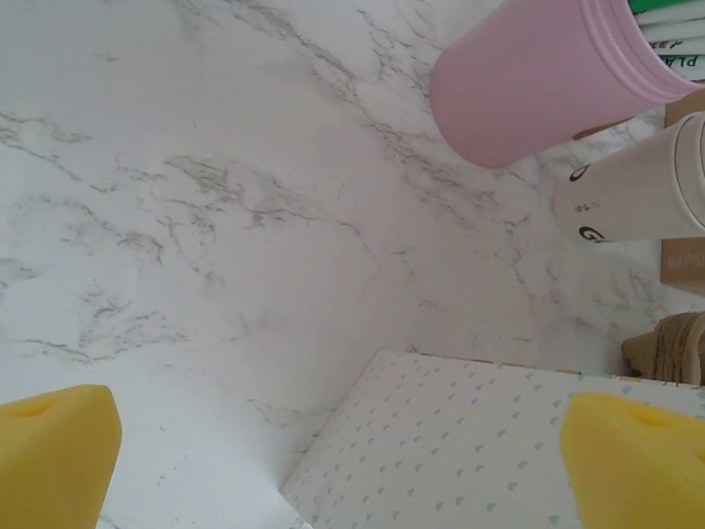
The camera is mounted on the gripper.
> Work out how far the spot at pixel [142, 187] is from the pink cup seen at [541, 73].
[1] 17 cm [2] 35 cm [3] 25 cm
[3] 25 cm
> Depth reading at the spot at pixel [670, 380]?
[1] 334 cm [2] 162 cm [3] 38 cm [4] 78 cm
[3] 38 cm
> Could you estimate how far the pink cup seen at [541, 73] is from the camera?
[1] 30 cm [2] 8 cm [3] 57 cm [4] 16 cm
[1] 30 cm
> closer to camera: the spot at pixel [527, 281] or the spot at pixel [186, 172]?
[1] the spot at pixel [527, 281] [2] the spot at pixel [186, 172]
[2] the spot at pixel [186, 172]
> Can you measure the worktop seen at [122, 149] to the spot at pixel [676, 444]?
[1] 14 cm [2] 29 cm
[2] 29 cm
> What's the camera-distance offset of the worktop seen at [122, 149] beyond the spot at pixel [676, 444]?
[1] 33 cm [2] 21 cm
[2] 21 cm
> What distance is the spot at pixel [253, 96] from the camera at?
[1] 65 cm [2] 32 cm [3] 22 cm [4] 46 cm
[2] 32 cm
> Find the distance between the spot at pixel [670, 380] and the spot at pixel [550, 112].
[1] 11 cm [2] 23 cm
[2] 23 cm
